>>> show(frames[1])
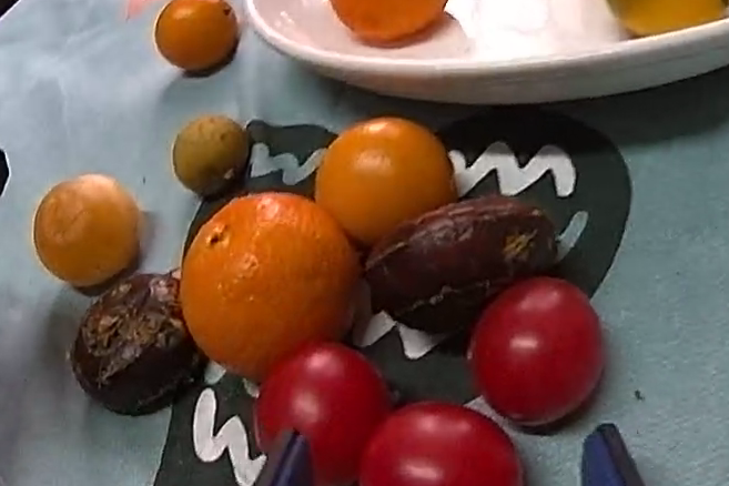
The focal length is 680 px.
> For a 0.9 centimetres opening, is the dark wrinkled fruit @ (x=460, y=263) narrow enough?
No
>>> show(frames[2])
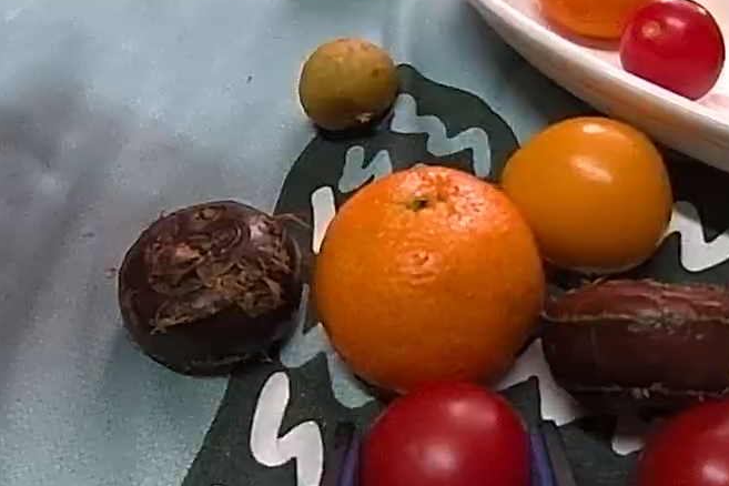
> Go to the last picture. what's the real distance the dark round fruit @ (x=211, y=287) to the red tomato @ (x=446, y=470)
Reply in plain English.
The distance from the dark round fruit @ (x=211, y=287) to the red tomato @ (x=446, y=470) is 6.4 centimetres.
